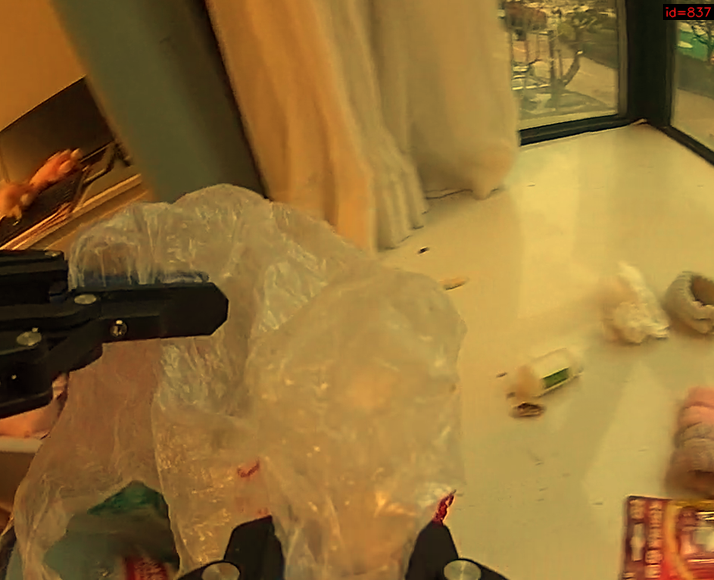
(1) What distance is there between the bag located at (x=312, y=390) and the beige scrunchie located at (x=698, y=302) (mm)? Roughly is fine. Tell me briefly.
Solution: They're about 488 mm apart.
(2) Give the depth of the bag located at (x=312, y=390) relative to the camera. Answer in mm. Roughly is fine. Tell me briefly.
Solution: Approximately 98 mm.
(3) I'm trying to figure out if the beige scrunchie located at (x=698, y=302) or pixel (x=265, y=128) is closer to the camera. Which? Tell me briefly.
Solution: That would be the beige scrunchie located at (x=698, y=302).
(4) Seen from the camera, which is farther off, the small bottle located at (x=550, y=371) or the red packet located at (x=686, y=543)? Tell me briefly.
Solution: The small bottle is further away.
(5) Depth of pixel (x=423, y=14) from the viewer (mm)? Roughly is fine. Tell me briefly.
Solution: Depth: 486 mm.
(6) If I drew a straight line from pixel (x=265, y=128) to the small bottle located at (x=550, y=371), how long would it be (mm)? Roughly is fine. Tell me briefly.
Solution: Roughly 460 mm.
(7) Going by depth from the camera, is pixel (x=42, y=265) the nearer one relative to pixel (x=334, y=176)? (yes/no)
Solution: yes
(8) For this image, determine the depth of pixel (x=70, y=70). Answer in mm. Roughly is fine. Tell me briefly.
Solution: It's roughly 918 mm from the lens.
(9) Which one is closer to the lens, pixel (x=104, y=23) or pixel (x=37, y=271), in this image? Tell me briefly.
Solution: It looks like pixel (x=37, y=271) is nearer.
